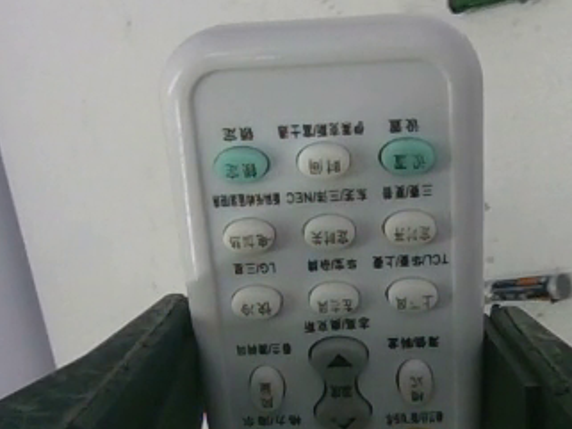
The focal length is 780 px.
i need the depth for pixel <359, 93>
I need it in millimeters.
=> 113
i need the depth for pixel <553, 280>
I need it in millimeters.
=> 292
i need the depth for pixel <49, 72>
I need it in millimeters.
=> 646
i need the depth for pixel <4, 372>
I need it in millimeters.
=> 739
